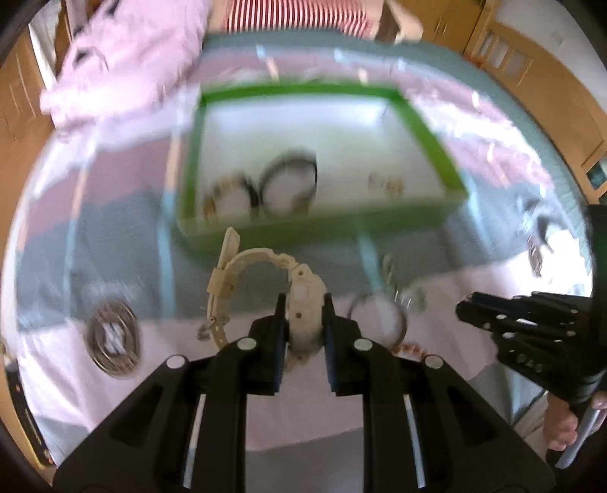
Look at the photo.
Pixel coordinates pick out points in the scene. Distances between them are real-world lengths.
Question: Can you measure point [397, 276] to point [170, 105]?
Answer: 45.2 centimetres

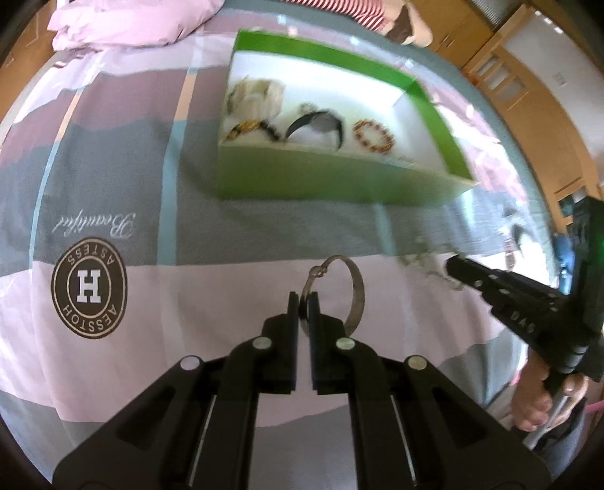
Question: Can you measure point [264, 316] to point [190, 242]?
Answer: 8.1 centimetres

